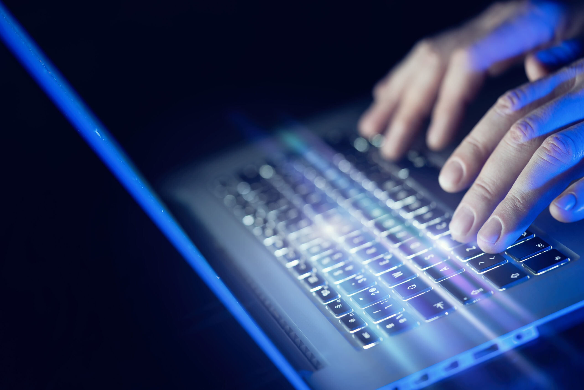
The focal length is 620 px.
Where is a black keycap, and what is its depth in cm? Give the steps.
Pixel: (466, 288)
Edge pixels: (441, 281), (490, 295)
Apparent size = √((490 − 441)² + (295 − 281)²) = 51 px
True size ≈ 2.5 cm
Depth = focal length × true size ÷ apparent size = 620 × 2.5 ÷ 51 = 30.4 cm
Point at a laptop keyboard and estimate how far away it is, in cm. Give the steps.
Pixel: (371, 240)
Edge pixels: (216, 182), (543, 273)
Apparent size = √((543 − 216)² + (273 − 182)²) = 339 px
True size ≈ 19.1 cm
Depth = focal length × true size ÷ apparent size = 620 × 19.1 ÷ 339 = 34.9 cm
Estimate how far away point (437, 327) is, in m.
0.29
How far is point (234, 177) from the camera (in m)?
0.45
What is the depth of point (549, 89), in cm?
35.6
